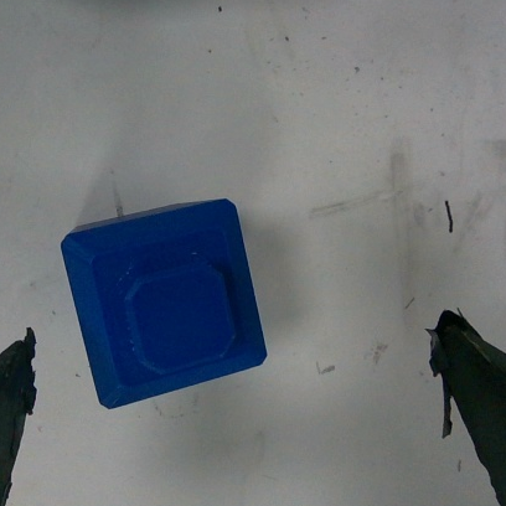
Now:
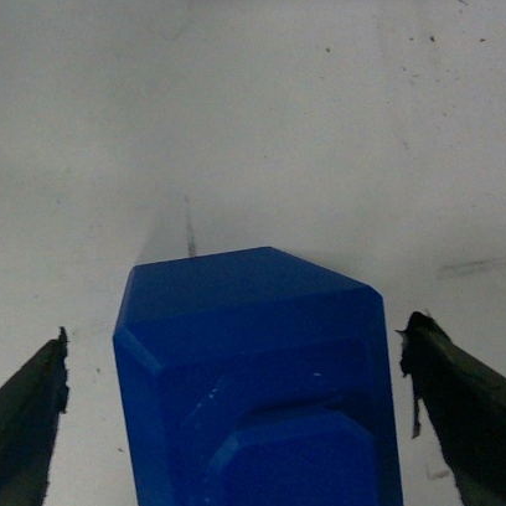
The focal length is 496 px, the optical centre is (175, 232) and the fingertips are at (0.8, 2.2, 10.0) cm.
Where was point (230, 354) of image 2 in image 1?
[137, 244]
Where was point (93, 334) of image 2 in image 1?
[47, 284]
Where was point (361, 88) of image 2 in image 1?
[238, 78]
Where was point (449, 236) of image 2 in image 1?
[315, 185]
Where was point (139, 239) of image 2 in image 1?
[77, 206]
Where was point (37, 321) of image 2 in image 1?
[1, 278]
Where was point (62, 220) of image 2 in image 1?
[15, 196]
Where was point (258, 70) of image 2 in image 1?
[158, 69]
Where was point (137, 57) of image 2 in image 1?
[63, 64]
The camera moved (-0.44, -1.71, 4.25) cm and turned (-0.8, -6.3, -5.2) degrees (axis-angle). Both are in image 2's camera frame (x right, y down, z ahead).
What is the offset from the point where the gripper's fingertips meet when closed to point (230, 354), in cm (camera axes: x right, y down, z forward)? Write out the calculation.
Same point in image 1: (137, 244)
Lens distortion: small
With the camera's turn undone = (137, 244) rotated by (0.8, 6.3, 5.2) degrees = (191, 236)
Shift in y = 236 - 354 = -118 px
Pixels from centre = 236 - 232 = 4 px
Depth = (focal length * move down - pixels from centre * move ahead) / shift = (496 * (-1.71) - 4 * 4.25) / (-118) = (-848.16 - 17) / (-118) = -865.16 / (-118) = 7.3 cm
Right of the camera = (x - centre x) * depth / focal length = (230 - 175) * 7.3 / 496 = 0.8 cm
Down from the camera = (y - centre y) * depth / focal length = (354 - 232) * 7.3 / 496 = 1.8 cm
From the fingertips = (right, down, depth) - fingertips = (0.8, 1.8, 7.3) - (0.8, 2.2, 10.0) = (0.0, -0.4, -2.7) cm
Between the fingers? maybe
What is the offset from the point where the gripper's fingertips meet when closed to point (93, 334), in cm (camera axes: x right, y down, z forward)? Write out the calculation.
Same point in image 1: (47, 284)
Lens distortion: small
With the camera's turn undone = (47, 284) rotated by (0.8, 6.3, 5.2) degrees = (100, 267)
Shift in y = 267 - 334 = -67 px
Pixels from centre = 267 - 232 = 35 px
Depth = (focal length * move down - pixels from centre * move ahead) / shift = (496 * (-1.71) - 35 * 4.25) / (-67) = (-848.16 - 148.75) / (-67) = -996.91 / (-67) = 14.9 cm
Right of the camera = (x - centre x) * depth / focal length = (93 - 175) * 14.9 / 496 = -2.5 cm
Down from the camera = (y - centre y) * depth / focal length = (334 - 232) * 14.9 / 496 = 3.1 cm
From the fingertips = (right, down, depth) - fingertips = (-2.5, 3.1, 14.9) - (0.8, 2.2, 10.0) = (-3.3, 0.9, 4.9) cm
Between the fingers? no
